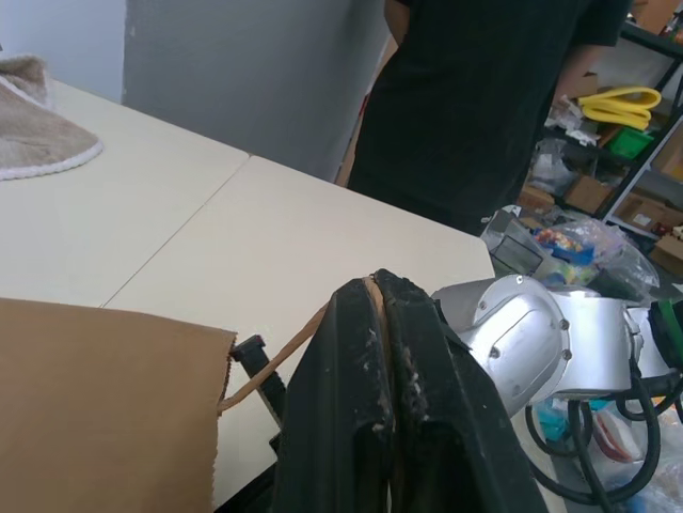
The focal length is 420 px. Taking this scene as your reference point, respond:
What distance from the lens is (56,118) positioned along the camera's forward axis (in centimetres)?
48.2

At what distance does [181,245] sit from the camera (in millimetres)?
407

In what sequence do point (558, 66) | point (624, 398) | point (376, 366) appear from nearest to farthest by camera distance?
1. point (376, 366)
2. point (624, 398)
3. point (558, 66)

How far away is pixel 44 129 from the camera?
46.4cm

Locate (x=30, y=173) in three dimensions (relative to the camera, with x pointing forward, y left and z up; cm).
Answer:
(41.1, 30.8, 8.5)

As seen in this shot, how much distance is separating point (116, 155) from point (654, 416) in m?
0.556

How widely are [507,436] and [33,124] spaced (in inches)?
22.45

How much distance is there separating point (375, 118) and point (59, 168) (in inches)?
22.55

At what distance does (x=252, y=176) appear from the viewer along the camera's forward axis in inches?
22.25

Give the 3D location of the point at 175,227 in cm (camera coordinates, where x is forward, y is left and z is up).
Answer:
(42.7, 16.8, 3.3)

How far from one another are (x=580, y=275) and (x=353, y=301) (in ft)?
6.570

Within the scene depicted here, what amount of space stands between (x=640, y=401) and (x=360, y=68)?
864 mm

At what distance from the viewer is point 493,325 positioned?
7.35 inches

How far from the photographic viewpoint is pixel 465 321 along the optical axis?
19.3 centimetres

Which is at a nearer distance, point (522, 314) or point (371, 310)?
point (371, 310)

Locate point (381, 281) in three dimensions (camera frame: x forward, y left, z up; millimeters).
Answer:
(89, -8, -5)

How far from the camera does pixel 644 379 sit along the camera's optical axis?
0.241 meters

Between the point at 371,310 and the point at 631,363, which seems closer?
the point at 371,310

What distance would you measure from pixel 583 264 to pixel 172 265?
1.929 meters

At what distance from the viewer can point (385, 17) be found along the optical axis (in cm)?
83.1

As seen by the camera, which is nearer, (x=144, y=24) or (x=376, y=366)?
(x=376, y=366)

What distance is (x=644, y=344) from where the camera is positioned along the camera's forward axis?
9.65 inches

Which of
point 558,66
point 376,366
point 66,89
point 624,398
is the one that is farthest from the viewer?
point 558,66
